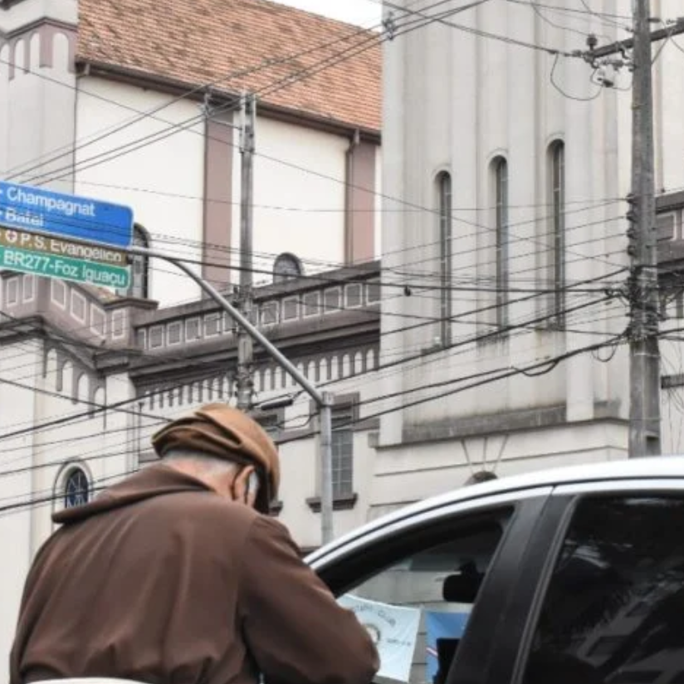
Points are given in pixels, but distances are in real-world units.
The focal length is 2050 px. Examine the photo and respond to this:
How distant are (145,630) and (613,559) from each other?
993 mm

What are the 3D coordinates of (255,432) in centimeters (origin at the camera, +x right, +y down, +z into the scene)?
(-17, 18, 405)

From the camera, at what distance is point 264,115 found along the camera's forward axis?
42794 millimetres

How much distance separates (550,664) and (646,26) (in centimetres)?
2033

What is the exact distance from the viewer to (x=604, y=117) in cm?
2865

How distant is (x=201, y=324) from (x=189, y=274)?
11.8 metres

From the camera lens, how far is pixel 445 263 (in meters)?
31.3

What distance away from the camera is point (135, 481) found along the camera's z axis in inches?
155

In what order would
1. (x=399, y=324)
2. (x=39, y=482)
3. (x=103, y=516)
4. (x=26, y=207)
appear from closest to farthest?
(x=103, y=516) → (x=26, y=207) → (x=399, y=324) → (x=39, y=482)

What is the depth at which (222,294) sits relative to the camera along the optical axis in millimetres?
38125

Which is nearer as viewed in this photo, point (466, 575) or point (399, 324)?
point (466, 575)

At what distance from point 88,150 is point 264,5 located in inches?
396

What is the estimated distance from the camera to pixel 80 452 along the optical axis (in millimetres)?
37706

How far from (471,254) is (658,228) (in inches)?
148

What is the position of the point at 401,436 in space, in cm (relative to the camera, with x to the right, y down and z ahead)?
(92, 146, 3169)

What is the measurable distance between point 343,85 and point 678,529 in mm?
42288

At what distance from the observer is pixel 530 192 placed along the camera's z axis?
97.7ft

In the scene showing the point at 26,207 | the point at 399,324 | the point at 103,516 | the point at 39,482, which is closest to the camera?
the point at 103,516

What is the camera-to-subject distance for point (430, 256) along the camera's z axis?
31.5 metres

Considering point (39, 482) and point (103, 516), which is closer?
point (103, 516)

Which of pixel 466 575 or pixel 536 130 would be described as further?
pixel 536 130

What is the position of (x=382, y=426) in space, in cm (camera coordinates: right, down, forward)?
(63, 131, 3188)

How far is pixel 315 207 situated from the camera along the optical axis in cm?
4353
